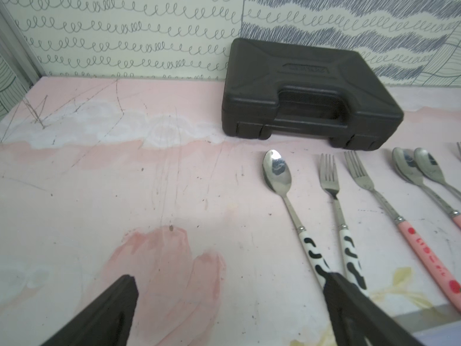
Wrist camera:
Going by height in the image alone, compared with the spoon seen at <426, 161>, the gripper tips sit lower.
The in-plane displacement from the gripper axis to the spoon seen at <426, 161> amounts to 27.1 cm right and 2.3 cm down.
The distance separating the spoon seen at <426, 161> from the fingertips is 33.2 cm.
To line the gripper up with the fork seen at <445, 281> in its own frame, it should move 20.1 cm right and 8.1 cm down.
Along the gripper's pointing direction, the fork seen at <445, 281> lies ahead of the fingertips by 6.1 cm.
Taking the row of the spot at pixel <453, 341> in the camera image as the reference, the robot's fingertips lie above it.
